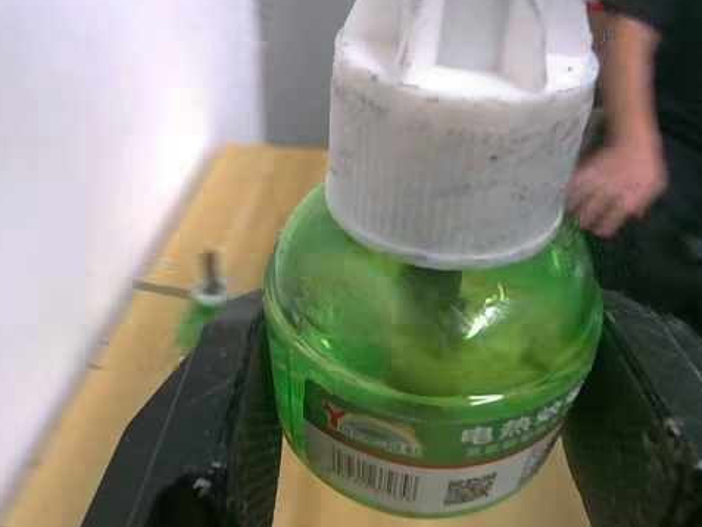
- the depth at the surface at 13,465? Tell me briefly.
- I'd estimate 28.9 cm.
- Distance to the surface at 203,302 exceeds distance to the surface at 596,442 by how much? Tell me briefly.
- Something like 24.8 cm.
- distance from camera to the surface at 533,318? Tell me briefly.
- Looks like 6.3 cm.
